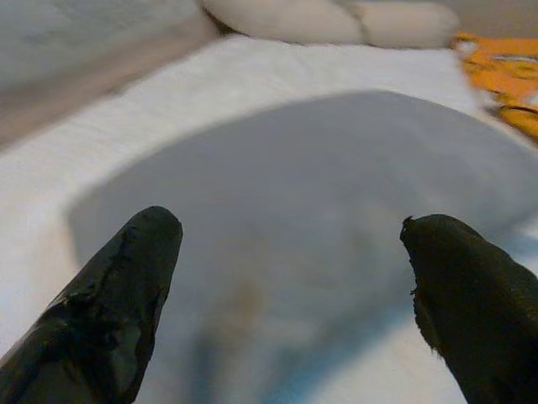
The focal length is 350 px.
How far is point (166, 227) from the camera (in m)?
0.09
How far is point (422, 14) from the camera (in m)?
0.94
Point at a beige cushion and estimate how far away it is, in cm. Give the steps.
Position in the image: (392, 24)
Endpoints: (362, 24), (458, 24)
Apparent size = 458 - 362 = 96 px
Actual size ≈ 26.1 cm
Distance = focal length × actual size / apparent size = 350 × 26.1 / 96 = 95.2 cm
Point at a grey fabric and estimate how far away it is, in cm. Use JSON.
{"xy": [292, 197], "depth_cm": 20.2}
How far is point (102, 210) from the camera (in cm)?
24.2
